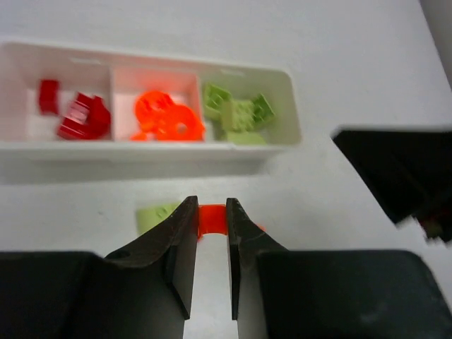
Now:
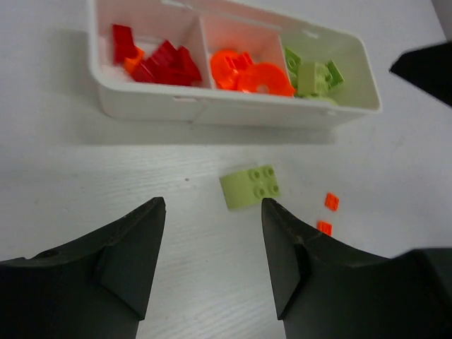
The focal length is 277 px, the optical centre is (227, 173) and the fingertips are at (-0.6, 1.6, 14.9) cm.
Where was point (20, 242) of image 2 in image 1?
out of view
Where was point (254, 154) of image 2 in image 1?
[173, 188]
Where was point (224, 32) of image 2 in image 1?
[142, 78]
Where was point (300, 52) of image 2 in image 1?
[228, 87]
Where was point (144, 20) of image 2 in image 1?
[66, 74]
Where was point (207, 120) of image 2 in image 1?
[125, 160]
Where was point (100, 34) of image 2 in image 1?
[30, 87]
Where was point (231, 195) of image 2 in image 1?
[141, 227]
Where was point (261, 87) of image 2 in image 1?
[180, 126]
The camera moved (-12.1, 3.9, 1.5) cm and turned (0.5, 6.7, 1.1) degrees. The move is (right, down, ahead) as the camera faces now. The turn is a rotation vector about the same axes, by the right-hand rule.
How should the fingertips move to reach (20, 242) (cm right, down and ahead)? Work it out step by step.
Match in image 1: out of view, so can't triangulate
Depth by eye: about 17.8 cm
Right of the camera: about -13.5 cm
Down from the camera: about 4.5 cm
Offset = (right, down, depth) - fingertips = (-13.5, 4.5, 17.8) - (-0.6, 1.6, 14.9) = (-12.9, 2.9, 2.9) cm
Between the fingers? no
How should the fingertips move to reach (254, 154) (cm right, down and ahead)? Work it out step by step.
Match in image 1: (173, 188)
Lens distortion: small
With the camera's turn undone = (173, 188) rotated by (-0.5, -6.7, -1.1) degrees = (139, 192)
Shift in x = 139 - 254 = -115 px
Pixels from centre = 139 - 227 = -88 px
Depth = (focal length * move right - pixels from centre * move ahead) / shift = (277 * (-12.1) - (-88) * 1.5) / (-115) = (-3351.7 - (-132)) / (-115) = -3219.7 / (-115) = 28.0 cm
Right of the camera = (x - centre x) * depth / focal length = (254 - 227) * 28.0 / 277 = 2.7 cm
Down from the camera = (y - centre y) * depth / focal length = (154 - 173) * 28.0 / 277 = -1.9 cm
Offset = (right, down, depth) - fingertips = (2.7, -1.9, 28.0) - (-0.6, 1.6, 14.9) = (3.3, -3.5, 13.1) cm
Between the fingers? no
